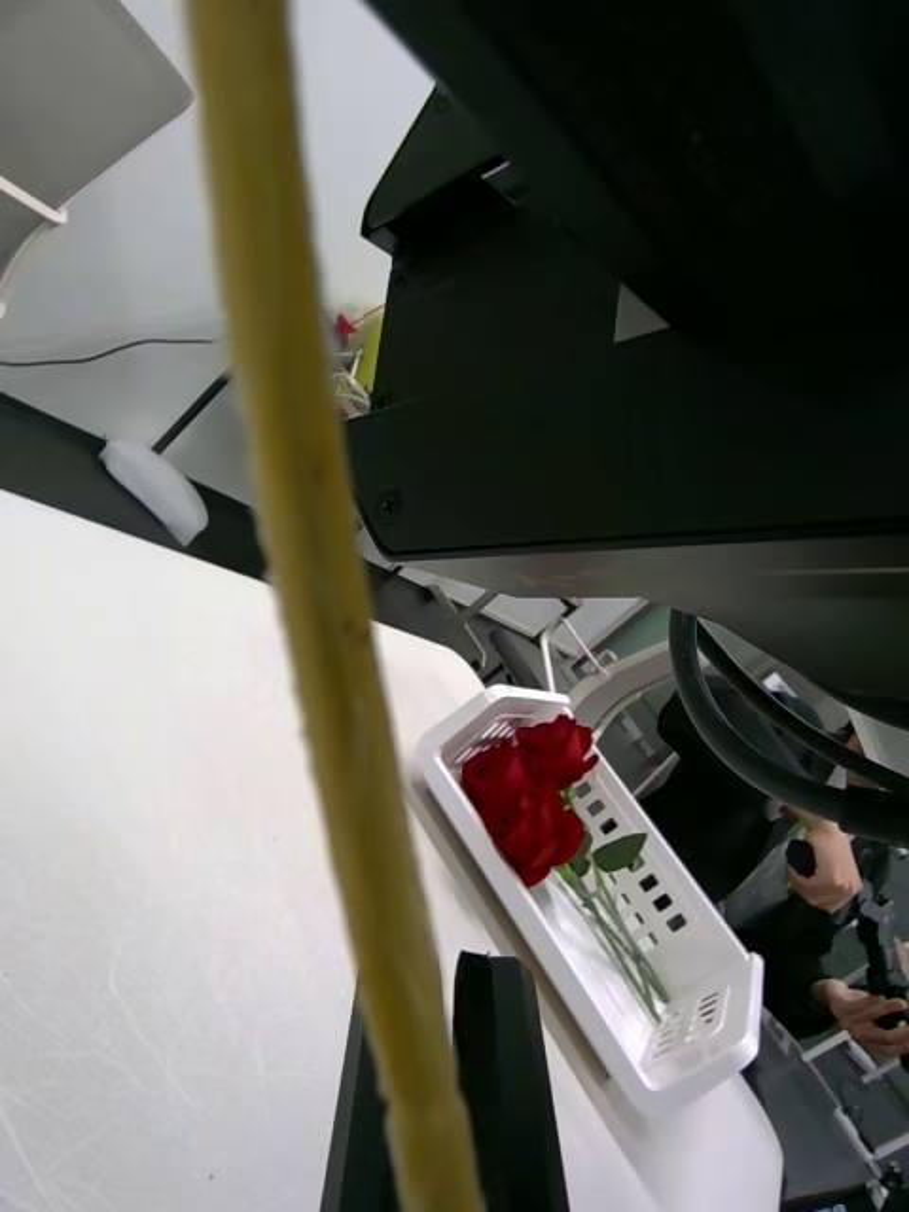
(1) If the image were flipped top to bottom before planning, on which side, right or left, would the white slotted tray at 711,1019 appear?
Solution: right
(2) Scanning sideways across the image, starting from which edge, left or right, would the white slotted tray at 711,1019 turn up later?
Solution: left
